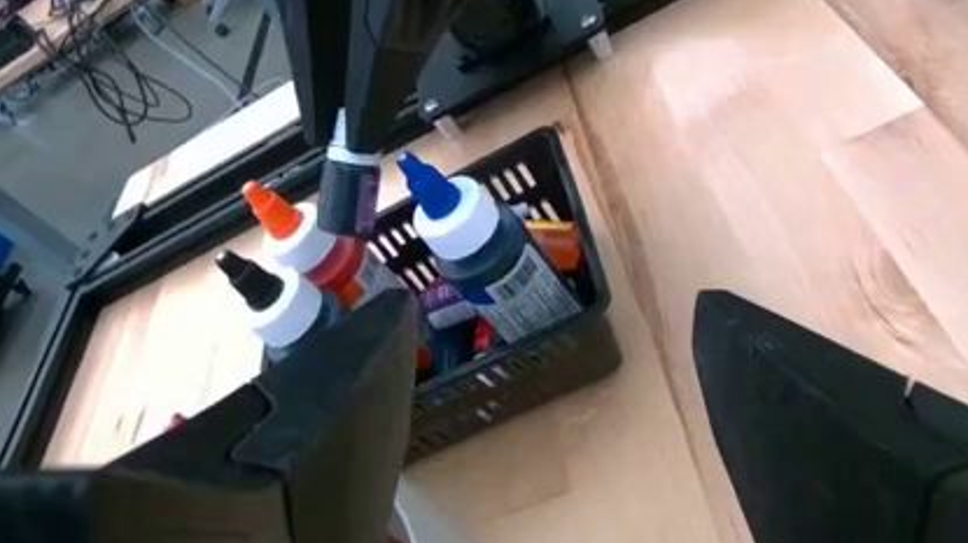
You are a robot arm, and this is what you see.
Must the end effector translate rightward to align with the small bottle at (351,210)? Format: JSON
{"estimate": false}

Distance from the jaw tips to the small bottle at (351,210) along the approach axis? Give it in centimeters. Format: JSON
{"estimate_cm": 13.3}

